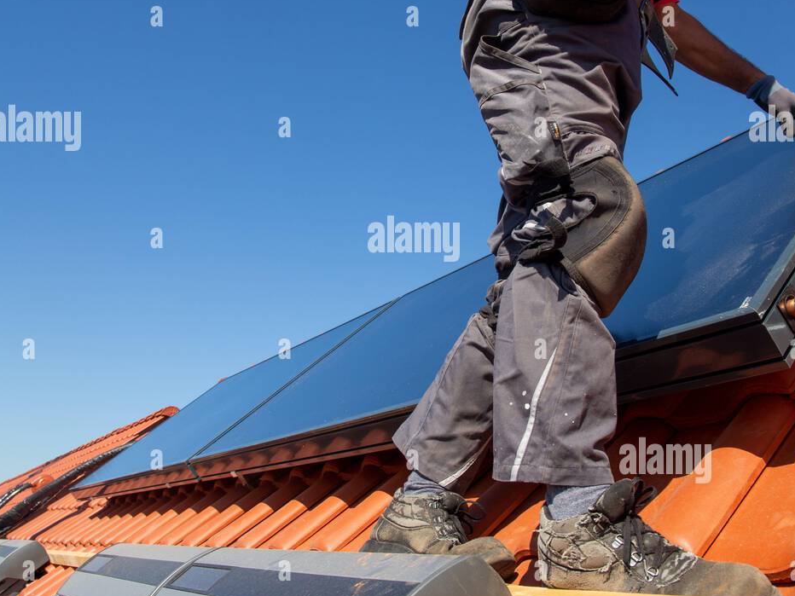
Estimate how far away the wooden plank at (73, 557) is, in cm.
327.2
